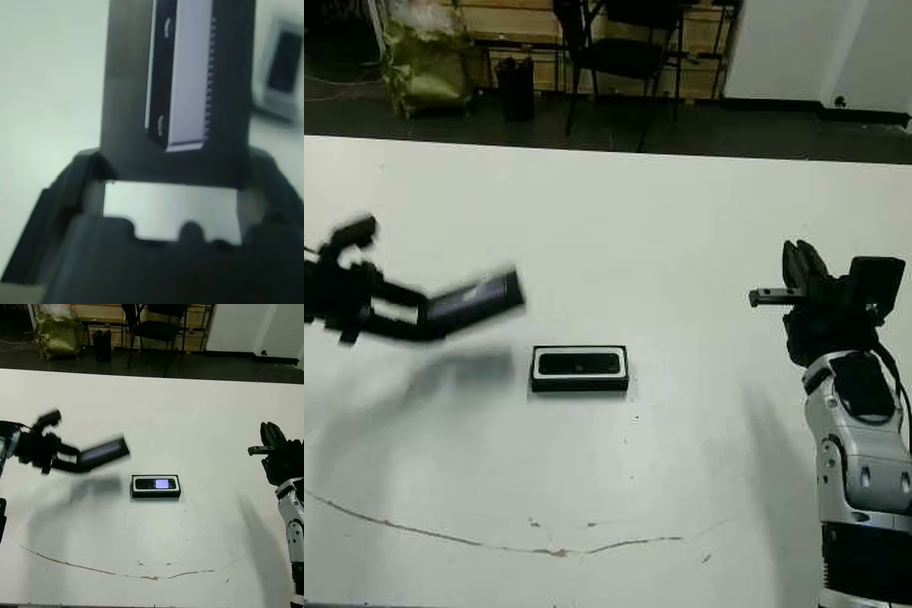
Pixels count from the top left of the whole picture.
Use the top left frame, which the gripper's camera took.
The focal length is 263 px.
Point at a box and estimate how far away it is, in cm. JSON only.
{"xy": [290, 70], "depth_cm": 20.7}
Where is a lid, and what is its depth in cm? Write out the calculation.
Pixel: (186, 55)
Endpoints: (106, 68), (251, 73)
Span in pixels = sqrt((251 - 106)**2 + (73 - 68)**2) = 145 px
Real span ~ 5.3 cm
Distance = focal length * real span / span in pixels = 263 * 5.3 / 145 = 9.6 cm
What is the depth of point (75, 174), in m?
0.088
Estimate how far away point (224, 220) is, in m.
0.183
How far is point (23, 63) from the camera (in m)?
0.214
